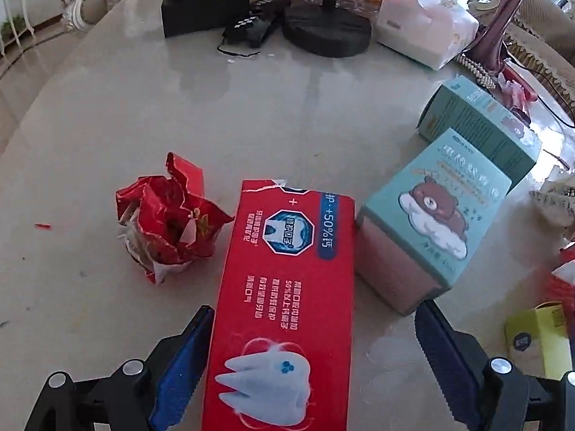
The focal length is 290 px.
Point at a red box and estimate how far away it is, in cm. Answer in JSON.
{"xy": [275, 407], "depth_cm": 7.8}
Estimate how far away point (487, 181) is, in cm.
12.4
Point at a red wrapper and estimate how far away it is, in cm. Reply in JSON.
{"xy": [172, 224], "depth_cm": 11.2}
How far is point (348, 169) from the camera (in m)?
0.176
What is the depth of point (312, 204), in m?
0.119
